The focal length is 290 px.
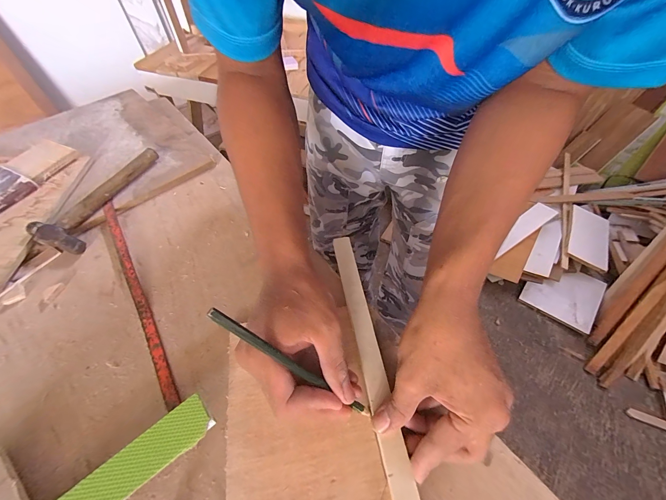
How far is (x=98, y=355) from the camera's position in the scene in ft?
0.933

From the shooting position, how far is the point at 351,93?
415 millimetres

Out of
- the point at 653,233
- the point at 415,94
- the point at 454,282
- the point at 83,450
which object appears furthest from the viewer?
the point at 653,233

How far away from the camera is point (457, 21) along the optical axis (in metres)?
0.229

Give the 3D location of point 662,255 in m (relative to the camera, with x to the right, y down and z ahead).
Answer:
(1.154, 0.020, 0.995)

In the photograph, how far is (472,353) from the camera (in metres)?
0.197

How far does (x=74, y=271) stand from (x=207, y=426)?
262 mm

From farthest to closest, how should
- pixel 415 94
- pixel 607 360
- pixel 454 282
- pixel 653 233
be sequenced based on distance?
1. pixel 653 233
2. pixel 607 360
3. pixel 415 94
4. pixel 454 282

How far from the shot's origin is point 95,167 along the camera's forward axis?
0.435 meters

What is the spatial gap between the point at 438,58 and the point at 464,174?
4.39 inches

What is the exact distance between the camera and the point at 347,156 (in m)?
0.533

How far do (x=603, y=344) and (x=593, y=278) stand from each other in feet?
0.905

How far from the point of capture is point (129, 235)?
1.228ft

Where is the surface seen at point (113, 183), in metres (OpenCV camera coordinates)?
(-0.302, -0.091, 0.394)

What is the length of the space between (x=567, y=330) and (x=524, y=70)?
1.255 metres

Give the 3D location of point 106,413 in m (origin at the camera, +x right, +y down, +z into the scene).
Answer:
(-0.202, 0.146, 0.256)

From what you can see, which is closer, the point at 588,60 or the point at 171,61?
the point at 588,60

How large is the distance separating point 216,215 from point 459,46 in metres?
0.337

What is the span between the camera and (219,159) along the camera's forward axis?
0.469 m

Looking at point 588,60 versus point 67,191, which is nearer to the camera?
point 588,60

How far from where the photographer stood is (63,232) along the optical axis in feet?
1.136

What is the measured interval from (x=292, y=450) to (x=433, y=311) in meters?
0.164

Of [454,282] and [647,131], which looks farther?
[647,131]
